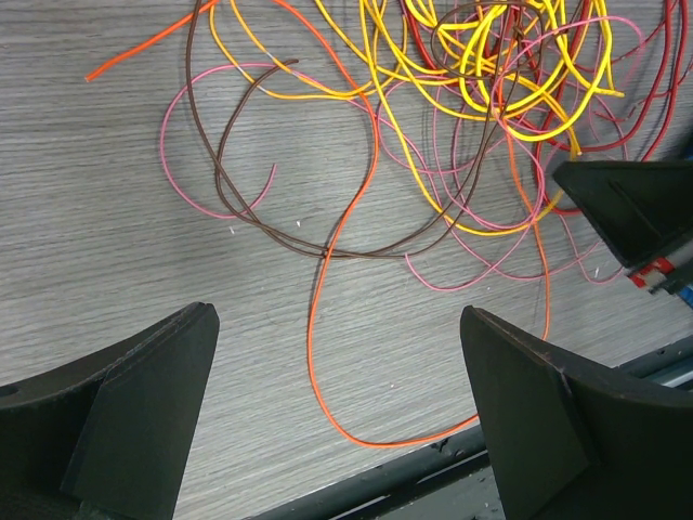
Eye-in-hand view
What's the z-distance of the surface at (145, 81) from the camera? No need to be exact. Reply in plain English. Answer: 182 mm from the camera.
Which is the closer of the two, the surface at (528, 463) or the surface at (198, 353)? Reply in plain English. Answer: That's the surface at (528, 463).
Distance to the surface at (394, 484) exceeds distance to the surface at (92, 121) by how much? No need to be exact. Reply in plain English. Answer: Just about 136 mm.
What's the range from the camera to the surface at (567, 96)? No need to be exact. Reply in plain English. Answer: Maybe 281 mm.
Work out how far the surface at (646, 49) is from the camera's viewpoint. No need to be exact. Reply in plain English. Answer: Looks like 303 mm.
